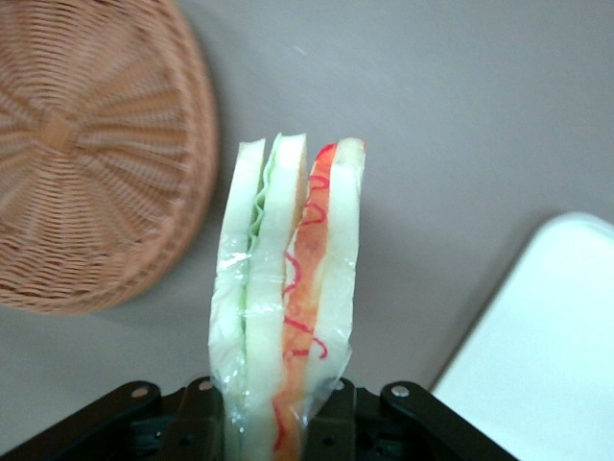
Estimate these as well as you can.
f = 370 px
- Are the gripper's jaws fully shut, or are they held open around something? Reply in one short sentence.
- The jaws are held partly open around a wrapped sandwich.
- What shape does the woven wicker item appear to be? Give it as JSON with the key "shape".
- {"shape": "round"}
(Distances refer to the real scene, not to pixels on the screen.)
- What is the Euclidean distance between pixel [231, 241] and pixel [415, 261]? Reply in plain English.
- The distance from pixel [231, 241] to pixel [415, 261] is 240 millimeters.
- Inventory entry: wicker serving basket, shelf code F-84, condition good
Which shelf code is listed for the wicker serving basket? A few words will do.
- Shelf code F-84
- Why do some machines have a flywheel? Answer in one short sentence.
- A flywheel stores rotational energy and helps keep a machine's speed steady.
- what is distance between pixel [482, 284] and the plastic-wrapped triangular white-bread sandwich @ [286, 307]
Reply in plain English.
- The distance from pixel [482, 284] to the plastic-wrapped triangular white-bread sandwich @ [286, 307] is 270 millimeters.
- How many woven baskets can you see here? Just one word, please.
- One
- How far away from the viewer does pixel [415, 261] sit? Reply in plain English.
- Pixel [415, 261] lies at roughly 328 millimeters from the camera.
